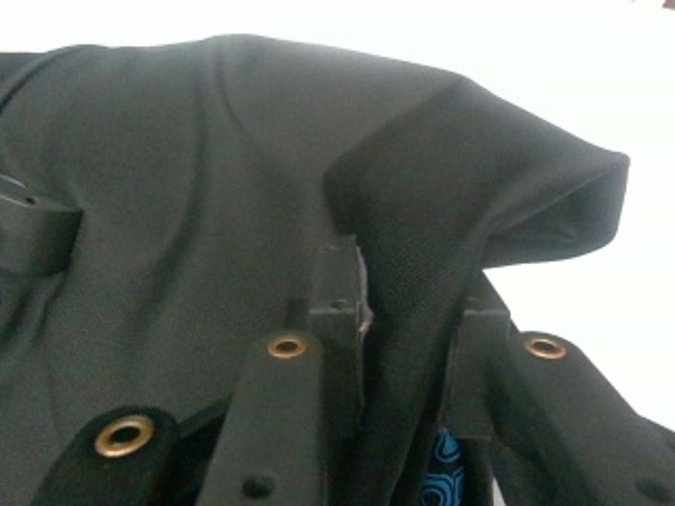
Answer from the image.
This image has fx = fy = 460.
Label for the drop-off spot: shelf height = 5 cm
What's the camera's distance to point <458, 410>? (Unit: centimeters) Number only.
Answer:
7.6
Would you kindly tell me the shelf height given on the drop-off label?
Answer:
5 cm
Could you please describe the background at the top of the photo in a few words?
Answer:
Plain, bright white
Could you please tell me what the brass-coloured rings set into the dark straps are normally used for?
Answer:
Reinforcing holes
Given 25 centimeters, is point <89, 264> nearer the camera than that?
Answer:
Yes.
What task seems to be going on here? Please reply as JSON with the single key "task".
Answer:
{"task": "handling a piece of dark fabric"}
Nearer to camera: point <619, 319>, or the cloth at <214, 167>?
Answer:
cloth at <214, 167>
